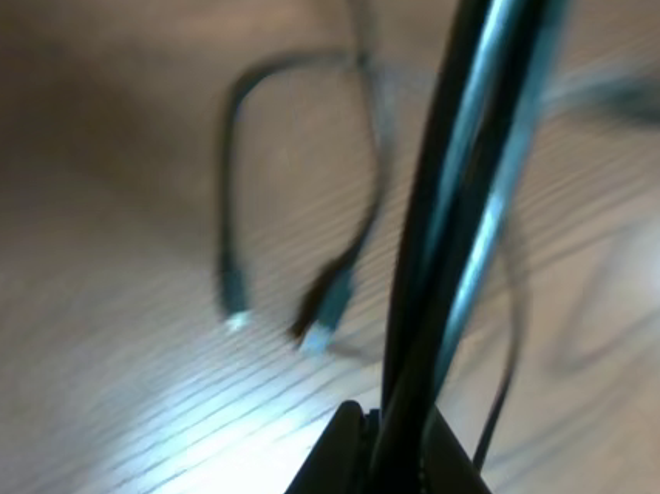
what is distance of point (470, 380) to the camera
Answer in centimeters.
It's roughly 25.5 centimeters from the lens.
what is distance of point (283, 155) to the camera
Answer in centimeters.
It's roughly 22.9 centimeters from the lens.
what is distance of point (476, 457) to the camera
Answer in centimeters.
It's roughly 25.4 centimeters from the lens.
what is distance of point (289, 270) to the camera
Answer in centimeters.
It's roughly 22.7 centimeters from the lens.
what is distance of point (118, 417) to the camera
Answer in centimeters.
It's roughly 20.3 centimeters from the lens.
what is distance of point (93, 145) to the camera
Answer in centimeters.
It's roughly 20.5 centimeters from the lens.
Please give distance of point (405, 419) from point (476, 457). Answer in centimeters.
Roughly 20.9 centimeters in a straight line.
